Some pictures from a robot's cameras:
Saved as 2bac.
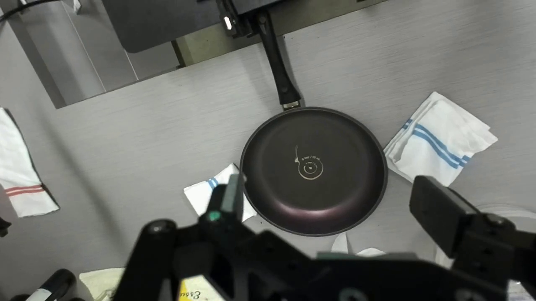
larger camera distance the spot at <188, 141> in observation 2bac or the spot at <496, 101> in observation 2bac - the spot at <188, 141> in observation 2bac
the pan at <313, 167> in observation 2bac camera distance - 71.8 cm
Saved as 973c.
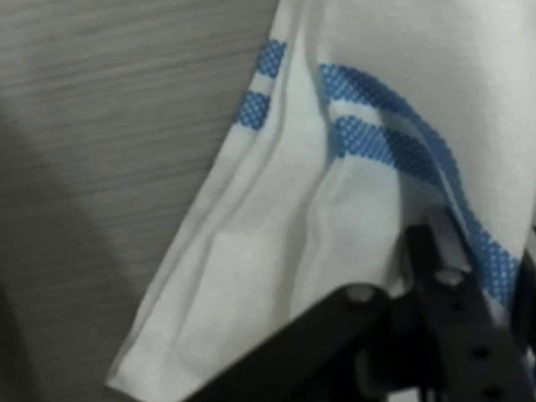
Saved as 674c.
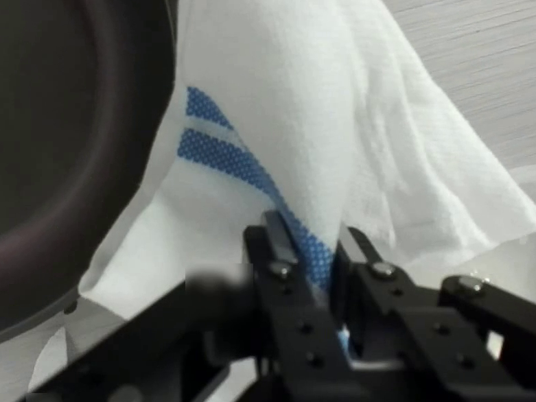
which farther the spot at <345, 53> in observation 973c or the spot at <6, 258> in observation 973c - the spot at <6, 258> in observation 973c
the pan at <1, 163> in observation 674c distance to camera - 29.4 cm
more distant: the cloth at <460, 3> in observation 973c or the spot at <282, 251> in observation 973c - the spot at <282, 251> in observation 973c
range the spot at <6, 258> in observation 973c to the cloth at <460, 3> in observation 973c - 14.6 cm
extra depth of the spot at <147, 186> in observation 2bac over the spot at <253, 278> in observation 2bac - 74.6 cm
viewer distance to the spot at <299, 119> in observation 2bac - 67.7 cm
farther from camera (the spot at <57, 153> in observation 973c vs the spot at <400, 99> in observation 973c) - the spot at <57, 153> in observation 973c
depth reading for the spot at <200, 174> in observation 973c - 17.7 cm
